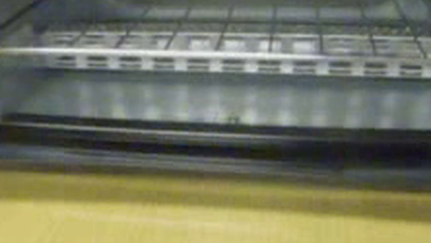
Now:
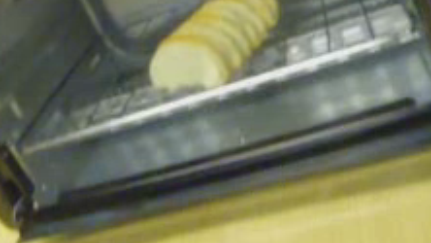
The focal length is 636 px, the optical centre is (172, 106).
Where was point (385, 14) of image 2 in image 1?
[420, 37]
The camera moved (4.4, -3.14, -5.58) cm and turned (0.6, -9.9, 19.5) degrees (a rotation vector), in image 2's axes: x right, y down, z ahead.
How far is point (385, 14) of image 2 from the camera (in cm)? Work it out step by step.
In image 1: (420, 37)
Lens distortion: too large to triangulate
Depth by eye ≈ 37.0 cm
